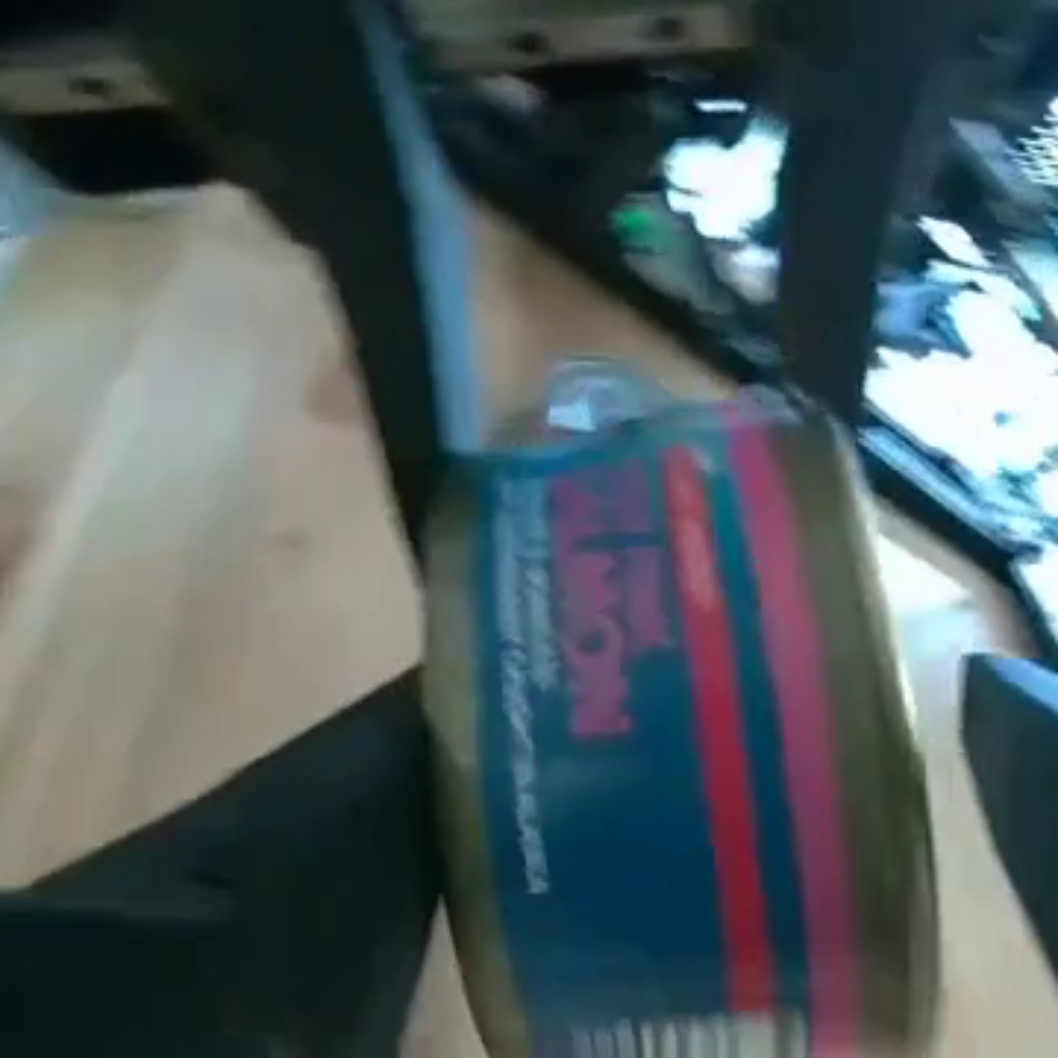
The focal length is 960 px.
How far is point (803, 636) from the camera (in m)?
0.082
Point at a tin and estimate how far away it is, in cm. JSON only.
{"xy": [665, 692], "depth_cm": 8.2}
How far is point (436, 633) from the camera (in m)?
0.090
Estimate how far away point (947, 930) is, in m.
0.334
